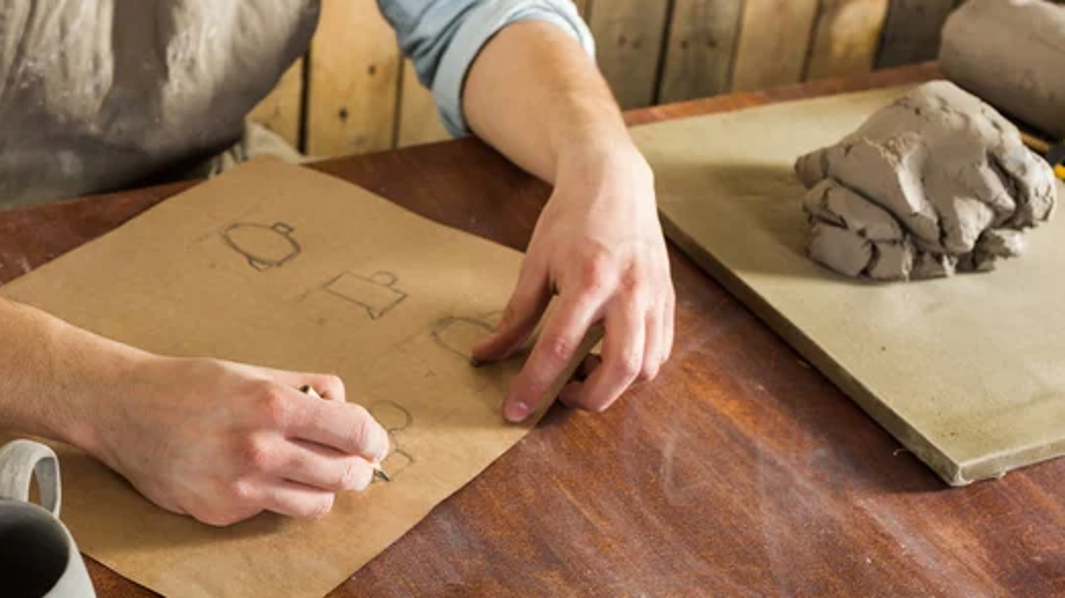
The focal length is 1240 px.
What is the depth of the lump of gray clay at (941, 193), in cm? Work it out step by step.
Edges: (796, 176), (1056, 178)
True span ~ 23.8 cm
Span in pixels = sqrt((1056 - 796)**2 + (178 - 176)**2) = 260 px
Depth = focal length * true span / span in pixels = 1240 * 23.8 / 260 = 113.5 cm
